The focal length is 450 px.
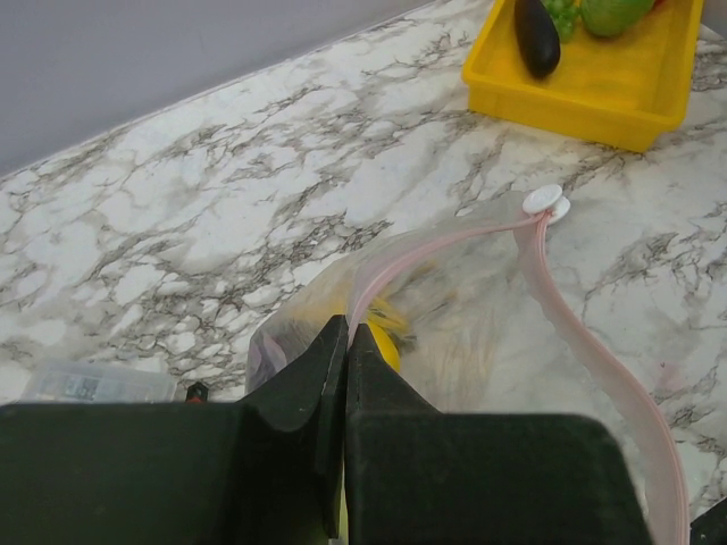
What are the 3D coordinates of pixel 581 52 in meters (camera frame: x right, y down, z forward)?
(0.300, -0.315, 0.615)

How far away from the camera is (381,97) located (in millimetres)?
604

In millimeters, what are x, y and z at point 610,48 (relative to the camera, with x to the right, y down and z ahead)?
(341, -321, 614)

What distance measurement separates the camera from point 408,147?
0.56 m

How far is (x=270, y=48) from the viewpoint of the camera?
2.104 ft

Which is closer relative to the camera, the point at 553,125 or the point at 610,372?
the point at 610,372

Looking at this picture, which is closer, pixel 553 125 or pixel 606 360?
pixel 606 360

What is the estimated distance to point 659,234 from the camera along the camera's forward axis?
1.570ft

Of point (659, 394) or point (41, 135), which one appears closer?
point (659, 394)

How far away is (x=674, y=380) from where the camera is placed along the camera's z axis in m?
0.41

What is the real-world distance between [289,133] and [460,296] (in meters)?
0.31

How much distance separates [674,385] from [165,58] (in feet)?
2.28

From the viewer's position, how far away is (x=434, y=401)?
1.354ft

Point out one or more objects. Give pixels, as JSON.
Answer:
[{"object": "zipper", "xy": [454, 236]}]

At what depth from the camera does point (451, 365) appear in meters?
0.43

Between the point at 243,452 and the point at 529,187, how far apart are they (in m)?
0.53

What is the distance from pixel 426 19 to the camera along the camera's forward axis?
2.215ft

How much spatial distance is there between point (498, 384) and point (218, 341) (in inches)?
11.01
